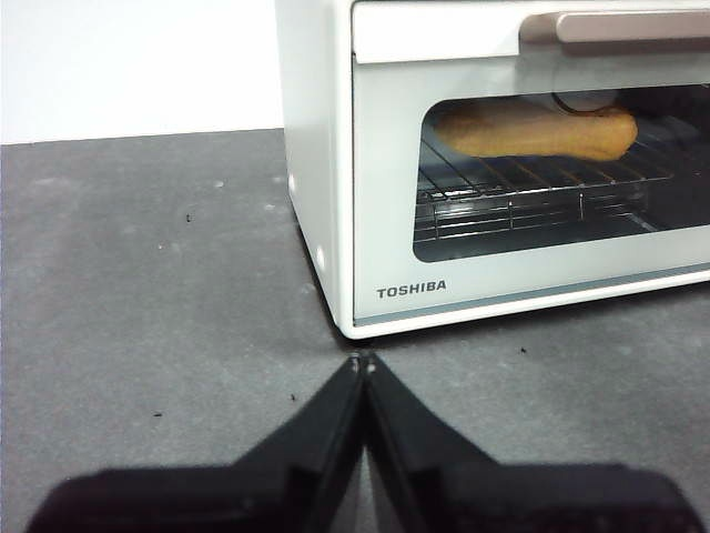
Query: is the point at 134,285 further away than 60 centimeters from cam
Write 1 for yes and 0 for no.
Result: 0
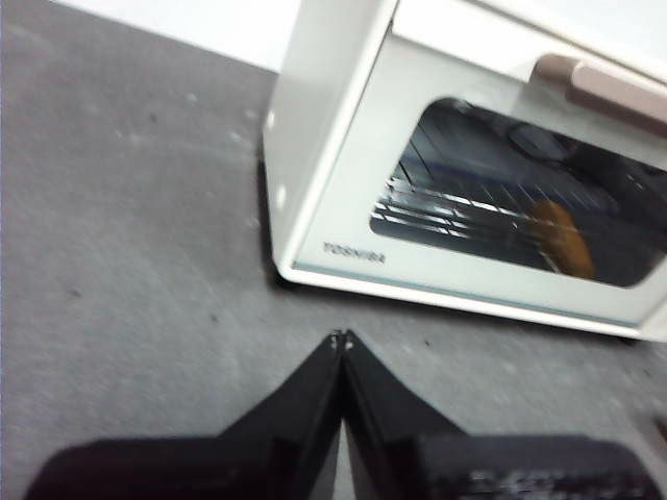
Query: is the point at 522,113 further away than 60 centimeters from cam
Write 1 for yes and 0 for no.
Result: 0
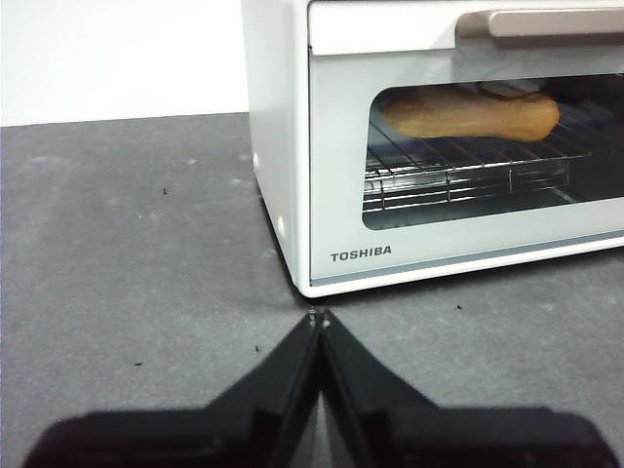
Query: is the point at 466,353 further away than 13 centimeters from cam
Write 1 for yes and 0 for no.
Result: 1
